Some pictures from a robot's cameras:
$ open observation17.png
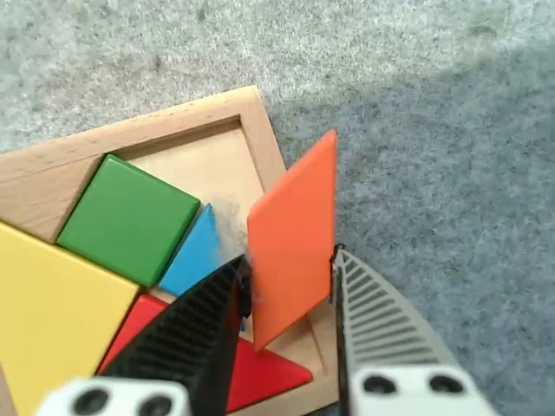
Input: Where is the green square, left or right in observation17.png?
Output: left
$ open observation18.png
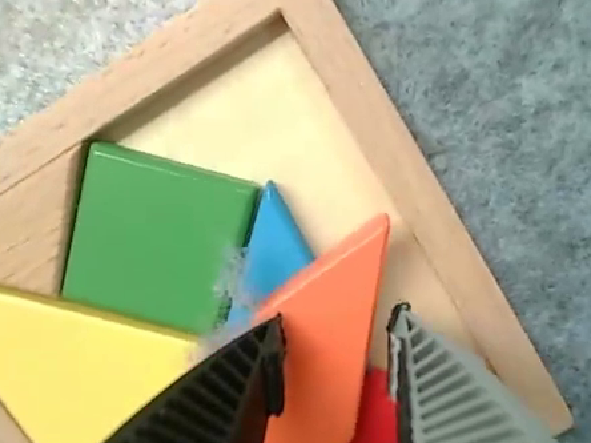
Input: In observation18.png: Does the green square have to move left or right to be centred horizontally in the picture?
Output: right
